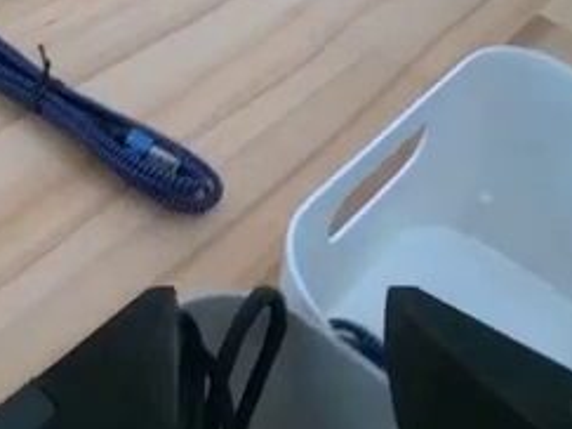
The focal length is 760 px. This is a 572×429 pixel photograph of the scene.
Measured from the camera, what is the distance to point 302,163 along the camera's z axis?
1.033 ft

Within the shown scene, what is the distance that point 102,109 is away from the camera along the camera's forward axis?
29.1 centimetres

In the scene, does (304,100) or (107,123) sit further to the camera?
(304,100)

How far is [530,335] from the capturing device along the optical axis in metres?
0.278

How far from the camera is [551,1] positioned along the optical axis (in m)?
0.446

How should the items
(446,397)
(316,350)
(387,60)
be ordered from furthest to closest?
(387,60) → (316,350) → (446,397)

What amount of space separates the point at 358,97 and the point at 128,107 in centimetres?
10.6

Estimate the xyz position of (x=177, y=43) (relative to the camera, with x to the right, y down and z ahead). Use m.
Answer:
(-0.051, -0.079, 0.350)

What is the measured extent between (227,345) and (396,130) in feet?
0.296

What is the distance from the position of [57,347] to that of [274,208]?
100 mm

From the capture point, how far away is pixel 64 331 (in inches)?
9.48

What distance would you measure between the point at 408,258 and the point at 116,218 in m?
0.108

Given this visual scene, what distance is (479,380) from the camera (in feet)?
0.260

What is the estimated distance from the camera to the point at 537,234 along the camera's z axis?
0.286 metres

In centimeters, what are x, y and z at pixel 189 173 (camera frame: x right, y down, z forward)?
(-3.7, -1.5, 28.2)

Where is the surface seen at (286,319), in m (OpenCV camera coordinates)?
(0.000, 0.022, 0.165)

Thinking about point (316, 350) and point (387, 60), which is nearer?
point (316, 350)

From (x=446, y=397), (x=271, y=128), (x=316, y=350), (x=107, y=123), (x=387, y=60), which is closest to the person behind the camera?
(x=446, y=397)

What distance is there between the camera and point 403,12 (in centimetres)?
40.5

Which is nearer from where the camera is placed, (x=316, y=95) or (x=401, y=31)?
(x=316, y=95)

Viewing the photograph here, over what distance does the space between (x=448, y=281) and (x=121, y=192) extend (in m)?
0.125

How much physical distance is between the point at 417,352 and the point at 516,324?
0.198 metres

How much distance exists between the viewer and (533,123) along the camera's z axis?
0.867 feet
